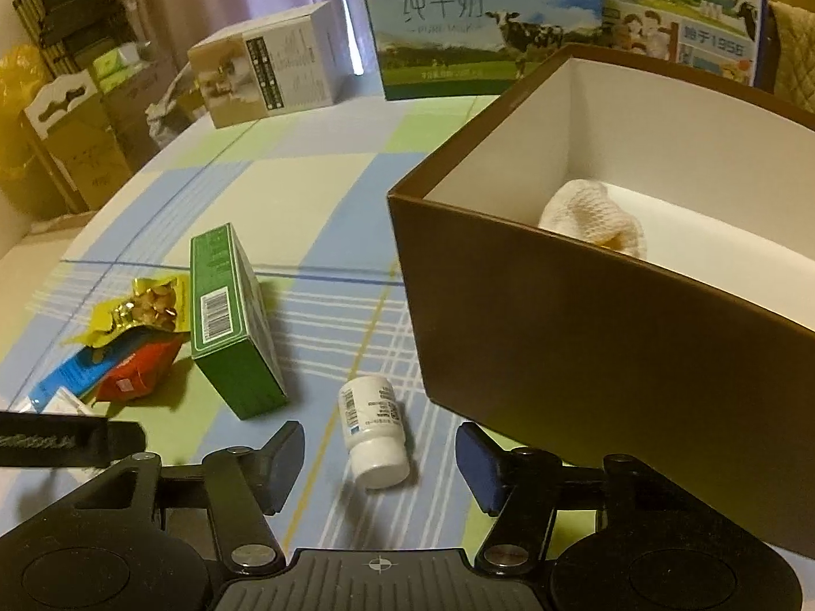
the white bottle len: 5 cm
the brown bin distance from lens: 12 cm
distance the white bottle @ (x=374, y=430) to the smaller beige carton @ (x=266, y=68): 50 cm
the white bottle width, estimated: 3 cm
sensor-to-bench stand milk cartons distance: 38 cm
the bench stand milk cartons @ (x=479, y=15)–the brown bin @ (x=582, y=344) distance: 44 cm
